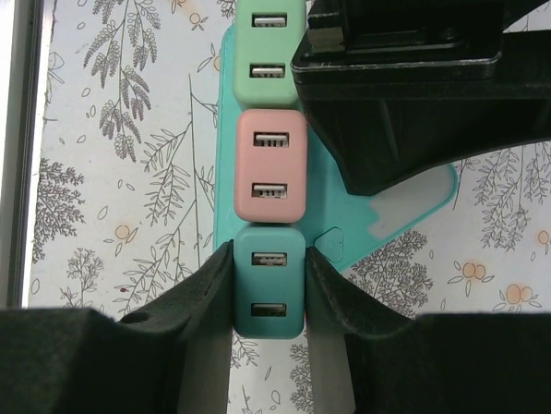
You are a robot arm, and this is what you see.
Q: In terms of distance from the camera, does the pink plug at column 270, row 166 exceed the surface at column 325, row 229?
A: Nope.
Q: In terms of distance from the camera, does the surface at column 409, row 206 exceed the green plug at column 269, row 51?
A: Yep.
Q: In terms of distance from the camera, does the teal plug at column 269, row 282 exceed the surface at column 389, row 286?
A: Nope.
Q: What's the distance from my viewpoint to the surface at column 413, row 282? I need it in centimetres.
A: Approximately 22.4 cm.
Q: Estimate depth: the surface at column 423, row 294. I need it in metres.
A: Somewhere near 0.225 m.
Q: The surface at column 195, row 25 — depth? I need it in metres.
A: About 0.199 m.
